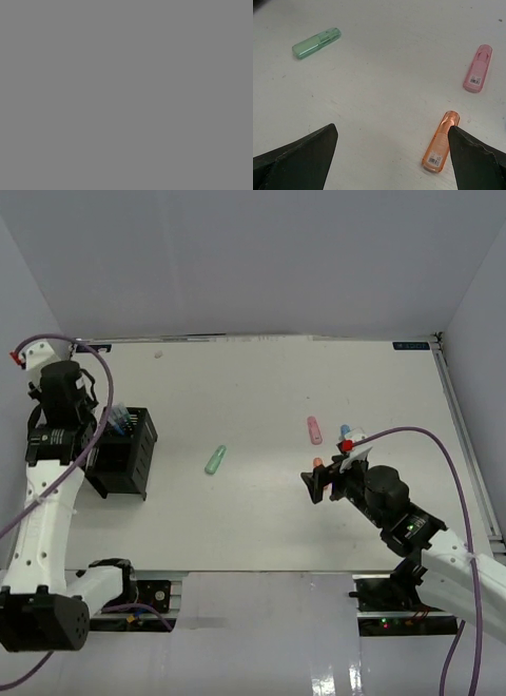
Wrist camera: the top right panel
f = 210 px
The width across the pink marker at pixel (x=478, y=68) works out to one inch.
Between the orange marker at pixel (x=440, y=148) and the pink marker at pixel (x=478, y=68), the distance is five inches.
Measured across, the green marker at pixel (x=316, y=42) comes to one inch.
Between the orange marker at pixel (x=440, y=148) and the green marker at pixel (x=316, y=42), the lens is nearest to the orange marker.
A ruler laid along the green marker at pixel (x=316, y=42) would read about three inches.
